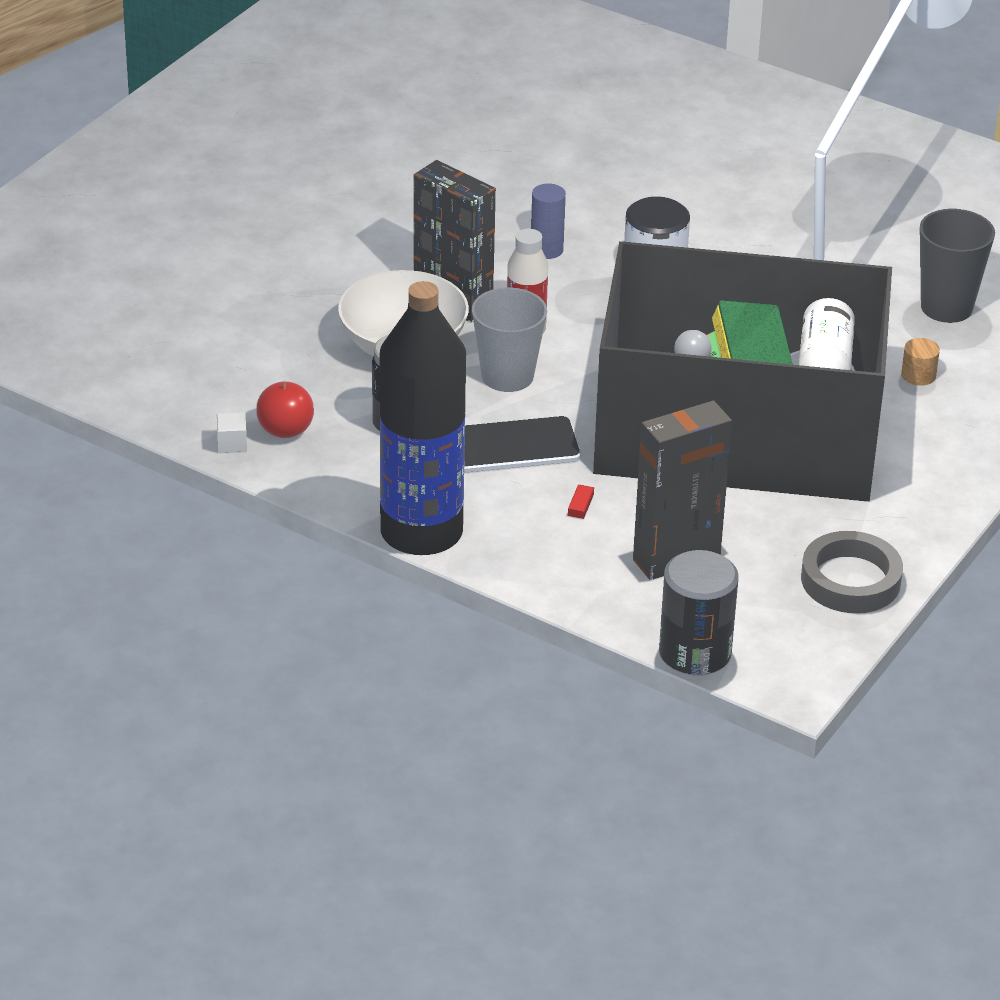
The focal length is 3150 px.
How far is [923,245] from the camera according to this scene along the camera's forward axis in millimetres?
3605

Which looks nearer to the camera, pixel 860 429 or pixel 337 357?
pixel 860 429

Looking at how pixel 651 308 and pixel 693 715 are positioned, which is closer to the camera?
pixel 651 308

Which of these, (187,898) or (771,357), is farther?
(187,898)

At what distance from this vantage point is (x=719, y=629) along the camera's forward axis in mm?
3141

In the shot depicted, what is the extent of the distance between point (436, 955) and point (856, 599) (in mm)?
990

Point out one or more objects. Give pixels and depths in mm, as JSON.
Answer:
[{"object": "bottle", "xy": [422, 428], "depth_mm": 3206}, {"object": "sponge", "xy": [751, 332], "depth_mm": 3397}]

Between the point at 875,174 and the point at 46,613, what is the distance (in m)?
1.373

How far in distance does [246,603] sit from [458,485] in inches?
50.04

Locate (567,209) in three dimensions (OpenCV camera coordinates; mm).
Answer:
(82, -352, 3818)

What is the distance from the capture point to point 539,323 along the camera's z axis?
11.415 feet

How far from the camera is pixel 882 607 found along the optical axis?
3263 millimetres

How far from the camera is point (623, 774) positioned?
4249mm

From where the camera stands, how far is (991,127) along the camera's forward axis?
18.091 ft

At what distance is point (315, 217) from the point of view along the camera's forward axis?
149.34 inches

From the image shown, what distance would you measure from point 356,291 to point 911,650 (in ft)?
4.003

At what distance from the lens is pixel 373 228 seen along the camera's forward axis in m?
3.778

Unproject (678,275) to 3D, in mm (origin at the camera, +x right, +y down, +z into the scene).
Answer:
(197, -248, 3483)
